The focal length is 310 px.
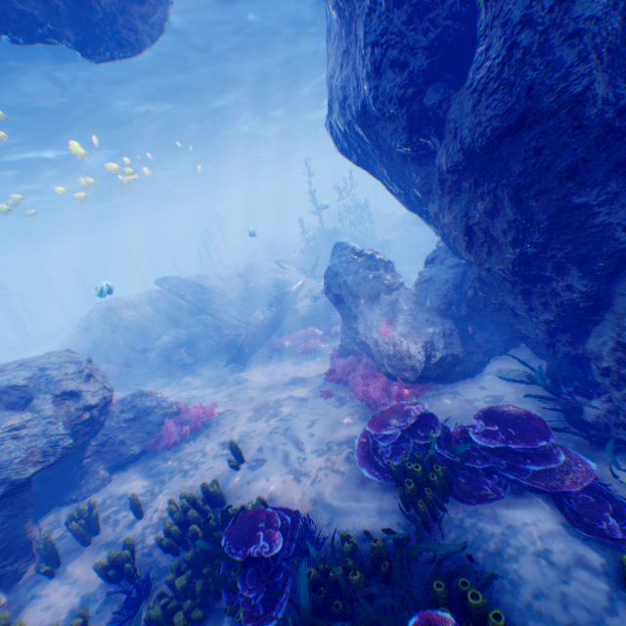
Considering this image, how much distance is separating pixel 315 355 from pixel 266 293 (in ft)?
23.0

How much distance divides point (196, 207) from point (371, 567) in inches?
2693

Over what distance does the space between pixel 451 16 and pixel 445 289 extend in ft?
18.2

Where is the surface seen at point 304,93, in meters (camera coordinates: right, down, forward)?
(-0.59, -15.68, 22.34)

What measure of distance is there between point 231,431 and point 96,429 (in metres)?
3.19

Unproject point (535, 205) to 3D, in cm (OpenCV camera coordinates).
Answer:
(328, -158, 462)

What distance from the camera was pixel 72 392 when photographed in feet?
23.1

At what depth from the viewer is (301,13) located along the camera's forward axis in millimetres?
13492

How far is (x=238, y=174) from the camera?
4344 centimetres

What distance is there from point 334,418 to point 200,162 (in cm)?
3206

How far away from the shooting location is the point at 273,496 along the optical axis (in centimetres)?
604

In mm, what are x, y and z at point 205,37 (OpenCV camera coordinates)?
(-4486, -11532, 13109)

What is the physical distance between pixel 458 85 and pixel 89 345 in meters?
18.9

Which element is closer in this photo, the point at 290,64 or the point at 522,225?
the point at 522,225

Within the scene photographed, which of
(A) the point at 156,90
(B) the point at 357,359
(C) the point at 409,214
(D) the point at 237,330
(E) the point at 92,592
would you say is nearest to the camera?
(E) the point at 92,592

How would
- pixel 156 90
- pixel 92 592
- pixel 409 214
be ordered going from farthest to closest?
1. pixel 409 214
2. pixel 156 90
3. pixel 92 592

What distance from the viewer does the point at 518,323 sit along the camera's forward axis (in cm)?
698

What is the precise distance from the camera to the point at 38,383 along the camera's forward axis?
22.4 feet

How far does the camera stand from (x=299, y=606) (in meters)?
3.79

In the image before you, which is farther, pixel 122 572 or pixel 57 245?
pixel 57 245

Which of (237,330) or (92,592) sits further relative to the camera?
(237,330)

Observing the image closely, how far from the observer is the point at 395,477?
5035mm

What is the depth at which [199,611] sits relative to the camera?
14.0 ft
